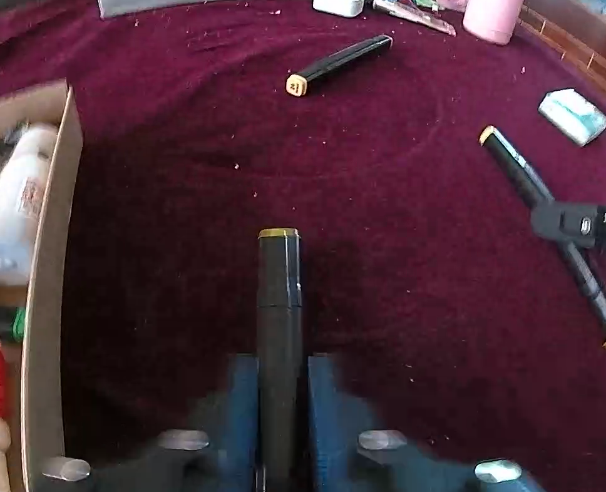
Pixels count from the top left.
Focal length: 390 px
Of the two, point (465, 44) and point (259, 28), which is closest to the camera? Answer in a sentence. Point (259, 28) is closer.
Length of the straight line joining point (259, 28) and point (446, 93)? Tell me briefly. Best guess: 7.1 in.
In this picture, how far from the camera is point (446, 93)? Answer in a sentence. The depth is 10.8 in.
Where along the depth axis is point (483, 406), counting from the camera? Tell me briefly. Depth: 4.9 in.
